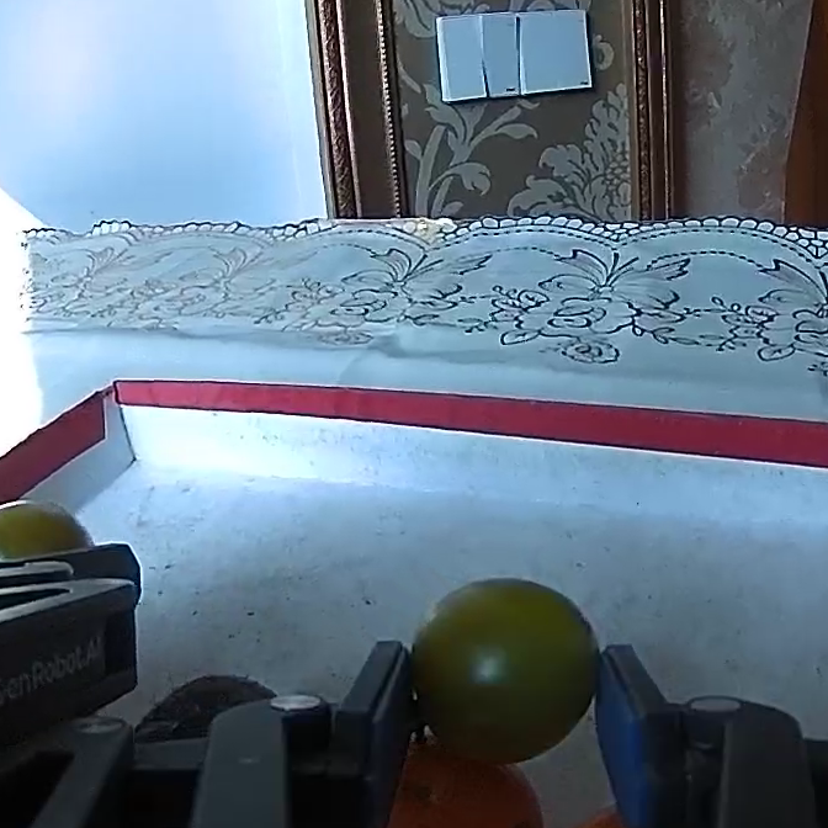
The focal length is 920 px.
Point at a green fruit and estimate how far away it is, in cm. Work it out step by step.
Location: (504, 657)
Edges: (504, 579), (504, 762)
Span in the image = 762 - 579 = 183 px
True span ~ 2.9 cm
Depth = focal length * true span / span in the image = 920 * 2.9 / 183 = 14.6 cm
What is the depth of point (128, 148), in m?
0.82
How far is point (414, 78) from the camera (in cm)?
85.2
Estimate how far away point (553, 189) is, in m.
0.97
